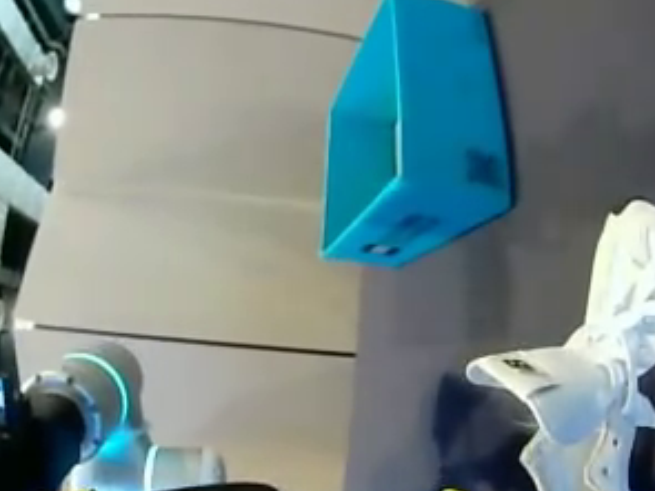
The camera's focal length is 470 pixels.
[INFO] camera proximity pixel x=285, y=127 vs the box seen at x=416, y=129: box seen at x=416, y=129
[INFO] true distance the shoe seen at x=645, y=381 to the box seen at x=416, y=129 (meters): 0.3
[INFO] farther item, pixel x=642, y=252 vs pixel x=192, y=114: pixel x=192, y=114
